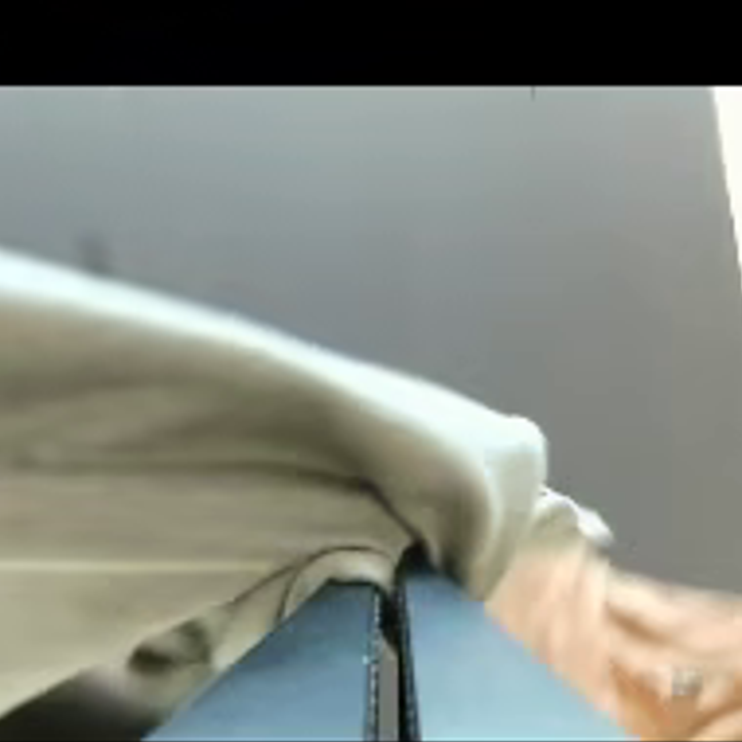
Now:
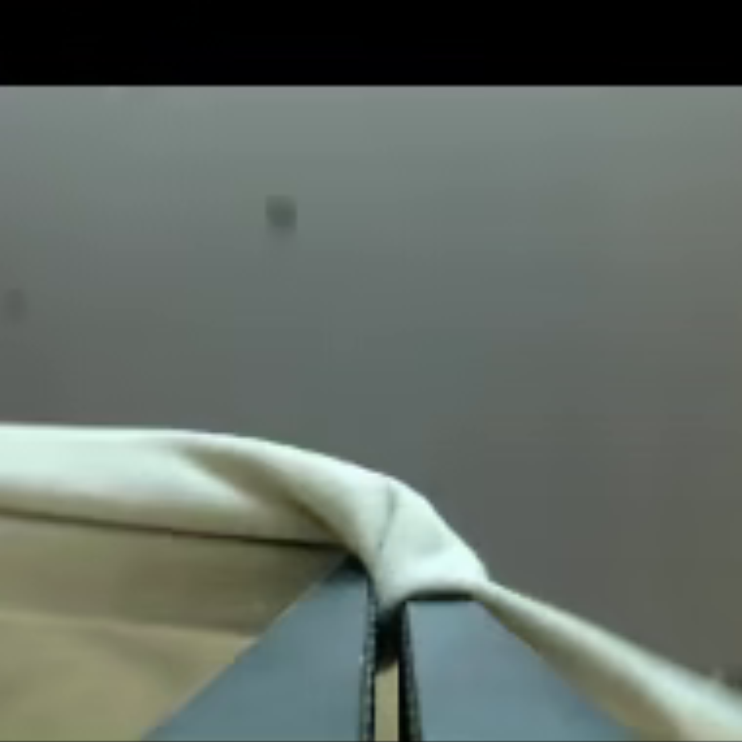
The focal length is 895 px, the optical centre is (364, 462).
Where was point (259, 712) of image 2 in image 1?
on the gripper
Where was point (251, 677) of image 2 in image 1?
on the gripper
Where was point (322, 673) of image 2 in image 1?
on the gripper
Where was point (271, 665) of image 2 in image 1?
on the gripper
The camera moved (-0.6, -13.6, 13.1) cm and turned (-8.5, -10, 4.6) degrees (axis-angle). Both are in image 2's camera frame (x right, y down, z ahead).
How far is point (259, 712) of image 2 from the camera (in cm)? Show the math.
In image 1: it moves with the camera, so can't triangulate
Depth by eye ≈ 10.3 cm
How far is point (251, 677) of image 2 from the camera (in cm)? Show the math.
In image 1: it moves with the camera, so can't triangulate
Depth by eye ≈ 11.2 cm
